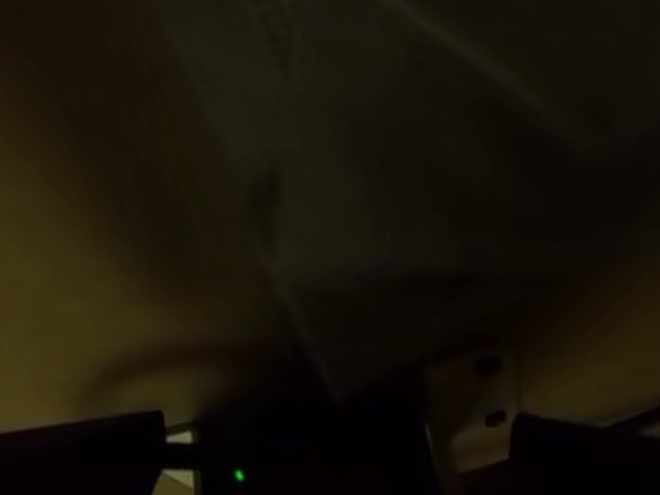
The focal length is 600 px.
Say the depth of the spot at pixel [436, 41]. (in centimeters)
8.0 centimeters

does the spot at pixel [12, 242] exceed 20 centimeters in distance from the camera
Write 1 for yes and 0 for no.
0

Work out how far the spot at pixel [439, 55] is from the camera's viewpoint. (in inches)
3.2 inches

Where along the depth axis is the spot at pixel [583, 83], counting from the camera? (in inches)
3.5 inches

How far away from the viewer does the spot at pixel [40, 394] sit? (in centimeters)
13.8 centimeters

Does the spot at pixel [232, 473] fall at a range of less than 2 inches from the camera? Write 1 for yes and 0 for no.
0

